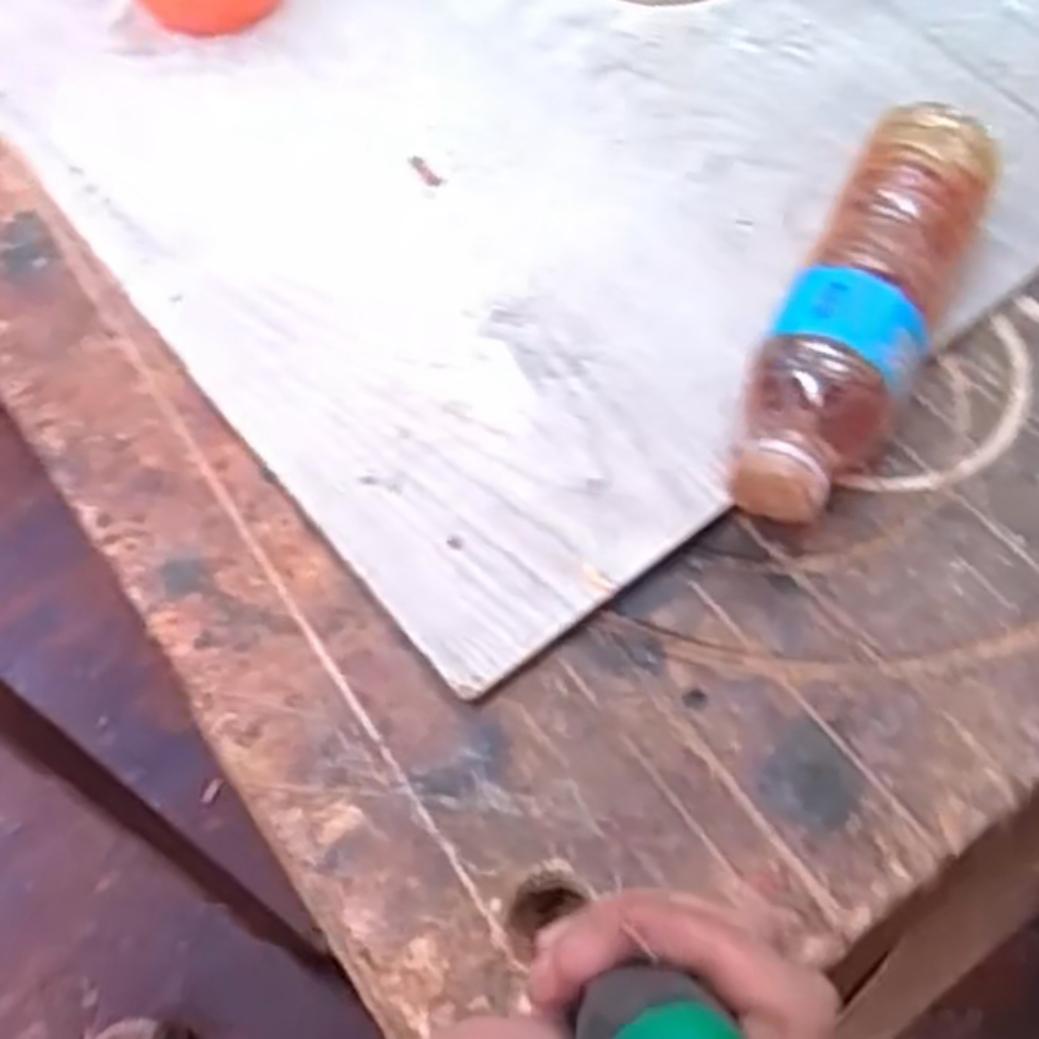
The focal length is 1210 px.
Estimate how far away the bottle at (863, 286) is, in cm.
46.3
